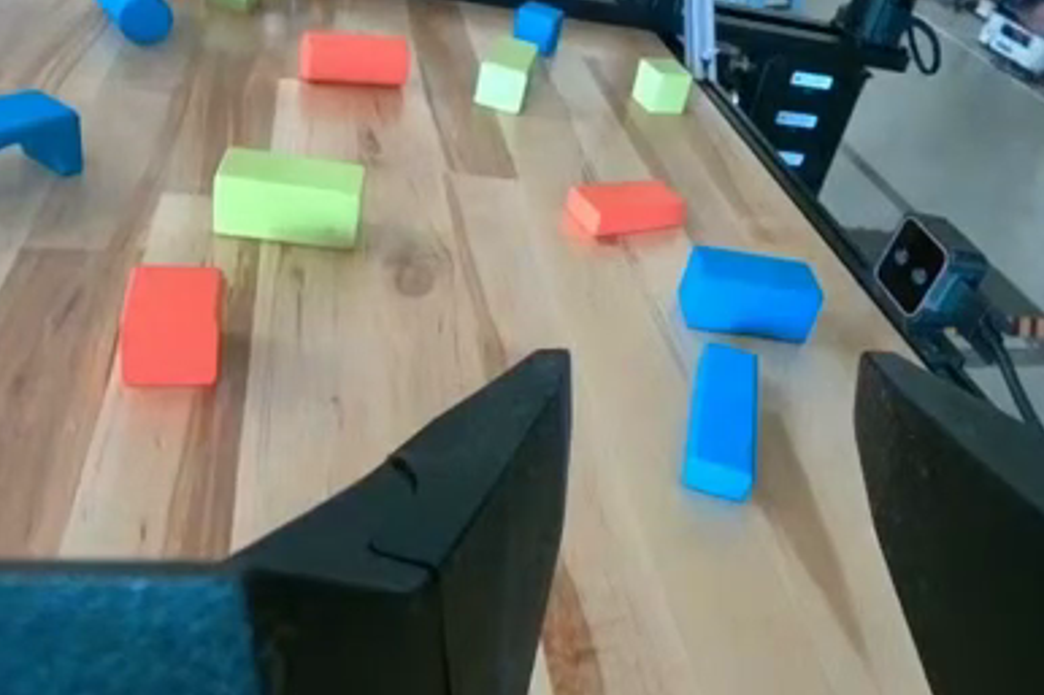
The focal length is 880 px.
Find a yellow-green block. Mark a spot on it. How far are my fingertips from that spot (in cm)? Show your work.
Where the fingertips would meet: at (731, 397), depth: about 11.0 cm
Yellow-green block: at (285, 198), depth: about 38.5 cm
Forward = object depth - fingertip depth = 38.5 - 11.0 = 27.5 cm
Right of the fingertips: about -17.1 cm
Down from the fingertips: about -3.9 cm
Distance = sqrt(forward^2 + right^2 + down^2) = sqrt(27.5^2 + (-17.1)^2 + (-3.9)^2) = 32.6 cm
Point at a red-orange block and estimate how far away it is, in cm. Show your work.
Location: (171, 315)
Edge pixels: (170, 266), (170, 385)
Span in pixels = 385 - 266 = 119 px
Real span: about 4.2 cm
Depth = focal length * real span / span in pixels = 880 * 4.2 / 119 = 31.1 cm
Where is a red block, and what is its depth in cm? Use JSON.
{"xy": [634, 206], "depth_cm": 48.6}
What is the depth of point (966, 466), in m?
0.080
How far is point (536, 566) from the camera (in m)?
0.086
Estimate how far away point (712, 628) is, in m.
0.282
